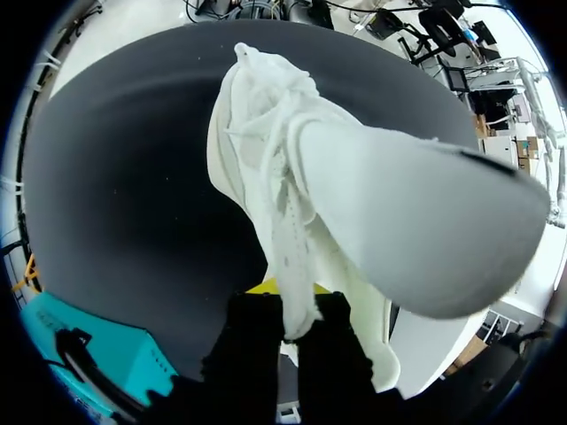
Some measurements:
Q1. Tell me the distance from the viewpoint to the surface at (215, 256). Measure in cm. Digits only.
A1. 17.3

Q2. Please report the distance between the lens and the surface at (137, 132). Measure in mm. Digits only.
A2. 135

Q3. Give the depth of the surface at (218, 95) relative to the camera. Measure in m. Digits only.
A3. 0.154

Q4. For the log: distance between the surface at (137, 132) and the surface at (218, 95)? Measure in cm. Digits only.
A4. 9.6

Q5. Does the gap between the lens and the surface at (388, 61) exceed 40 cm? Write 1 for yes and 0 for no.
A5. 0

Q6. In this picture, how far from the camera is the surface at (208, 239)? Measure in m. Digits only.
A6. 0.169

